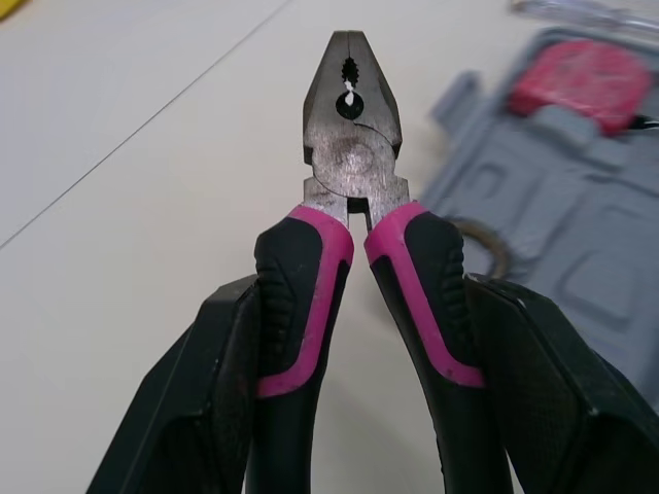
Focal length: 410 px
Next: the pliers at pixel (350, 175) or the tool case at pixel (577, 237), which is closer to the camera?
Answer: the pliers
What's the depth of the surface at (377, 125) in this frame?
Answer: approximately 10.5 cm
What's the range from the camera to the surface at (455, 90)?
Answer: approximately 22.5 cm
